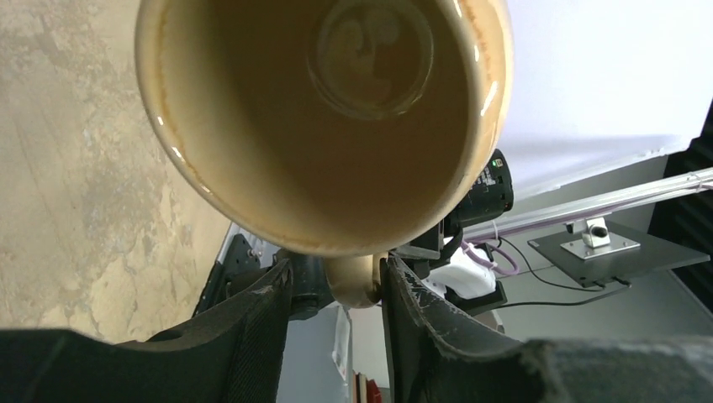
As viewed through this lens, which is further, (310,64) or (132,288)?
(132,288)

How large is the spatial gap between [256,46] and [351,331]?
0.993 m

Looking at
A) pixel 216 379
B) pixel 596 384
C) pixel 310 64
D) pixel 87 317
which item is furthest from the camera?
pixel 87 317

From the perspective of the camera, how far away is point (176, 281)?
39.3 centimetres

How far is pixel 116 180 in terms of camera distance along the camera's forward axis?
345 millimetres

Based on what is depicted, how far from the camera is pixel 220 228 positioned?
51.0 cm

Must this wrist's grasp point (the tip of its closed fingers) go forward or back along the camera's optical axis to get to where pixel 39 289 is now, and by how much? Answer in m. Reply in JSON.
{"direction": "forward", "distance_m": 0.106}

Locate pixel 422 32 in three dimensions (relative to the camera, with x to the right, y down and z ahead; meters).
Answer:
(0.021, -0.059, 0.122)

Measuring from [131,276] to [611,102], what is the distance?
861mm

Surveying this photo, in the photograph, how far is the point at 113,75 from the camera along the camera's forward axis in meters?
0.377

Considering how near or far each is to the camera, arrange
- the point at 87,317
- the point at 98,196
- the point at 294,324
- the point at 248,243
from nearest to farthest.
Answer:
1. the point at 87,317
2. the point at 98,196
3. the point at 248,243
4. the point at 294,324

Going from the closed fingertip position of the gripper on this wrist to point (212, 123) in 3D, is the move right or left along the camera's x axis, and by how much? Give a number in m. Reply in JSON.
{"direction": "left", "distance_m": 0.035}

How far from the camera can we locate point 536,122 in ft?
2.395

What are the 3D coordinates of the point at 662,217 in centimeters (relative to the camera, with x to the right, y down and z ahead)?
(263.8, 10.5, 313.0)

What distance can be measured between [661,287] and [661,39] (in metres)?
3.284

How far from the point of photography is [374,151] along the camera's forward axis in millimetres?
130

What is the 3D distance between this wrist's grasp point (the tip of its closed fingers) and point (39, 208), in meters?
0.263

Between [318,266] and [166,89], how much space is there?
35.8 cm

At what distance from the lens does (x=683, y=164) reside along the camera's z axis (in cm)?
263.5

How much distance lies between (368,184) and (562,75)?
27.73 inches

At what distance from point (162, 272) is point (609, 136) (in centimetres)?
87.0

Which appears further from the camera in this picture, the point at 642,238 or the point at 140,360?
the point at 642,238

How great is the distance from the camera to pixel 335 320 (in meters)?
0.900

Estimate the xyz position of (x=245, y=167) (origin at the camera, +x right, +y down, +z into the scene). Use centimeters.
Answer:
(-3.6, -1.2, 11.1)

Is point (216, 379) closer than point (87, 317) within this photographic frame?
Yes

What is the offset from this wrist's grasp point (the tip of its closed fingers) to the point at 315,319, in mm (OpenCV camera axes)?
(-90, 218, 619)

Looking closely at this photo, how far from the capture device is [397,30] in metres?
0.125
